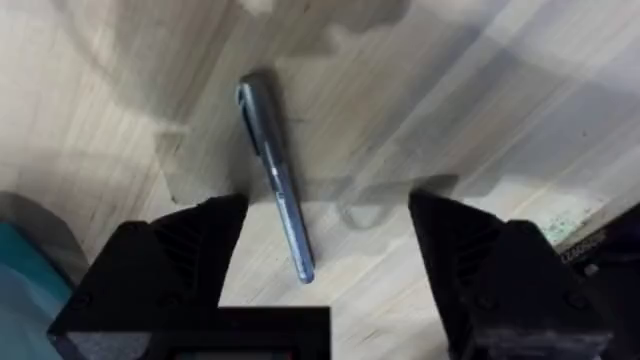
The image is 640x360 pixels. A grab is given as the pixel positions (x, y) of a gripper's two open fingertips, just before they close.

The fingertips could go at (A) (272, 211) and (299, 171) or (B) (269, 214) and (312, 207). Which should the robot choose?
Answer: B

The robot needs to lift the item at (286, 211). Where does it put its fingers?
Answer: [[257, 200], [315, 191]]

